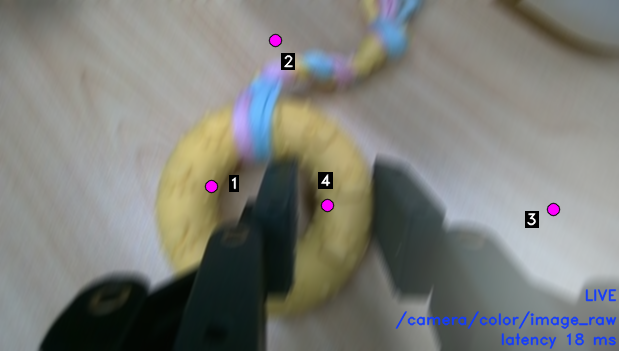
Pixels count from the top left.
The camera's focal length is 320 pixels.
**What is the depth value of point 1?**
9.3 centimeters

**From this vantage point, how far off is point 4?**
8.6 centimeters

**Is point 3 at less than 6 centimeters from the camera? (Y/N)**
N

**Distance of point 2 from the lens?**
13.2 centimeters

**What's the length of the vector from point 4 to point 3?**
8.3 centimeters

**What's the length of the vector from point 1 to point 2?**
7.3 centimeters

